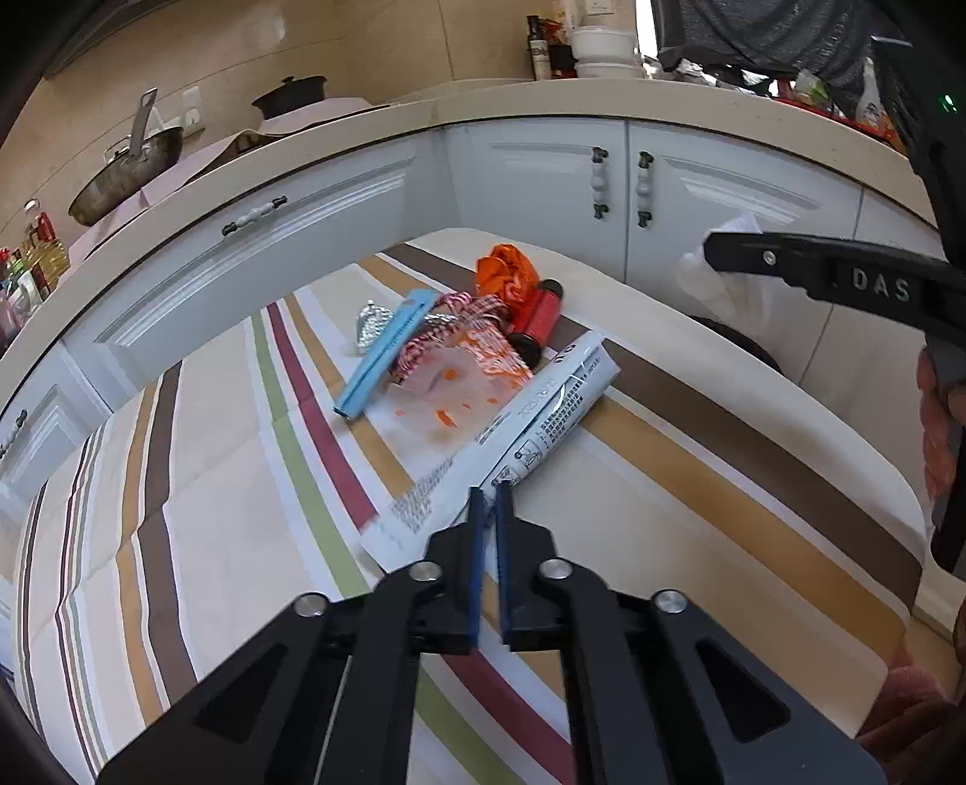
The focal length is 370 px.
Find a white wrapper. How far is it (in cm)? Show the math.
Pixel: (551, 404)
Edges: (477, 436), (517, 481)
Apparent span = √((517 - 477)² + (481 - 436)²) = 60 px
Actual span ≈ 2.2 cm
Distance = focal length · actual span / apparent span = 370 · 2.2 / 60 = 13.6 cm
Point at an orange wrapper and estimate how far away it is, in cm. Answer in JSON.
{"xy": [505, 273], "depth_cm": 22.6}
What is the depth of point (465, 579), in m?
0.079
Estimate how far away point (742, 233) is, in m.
0.116
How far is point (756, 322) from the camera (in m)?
0.131
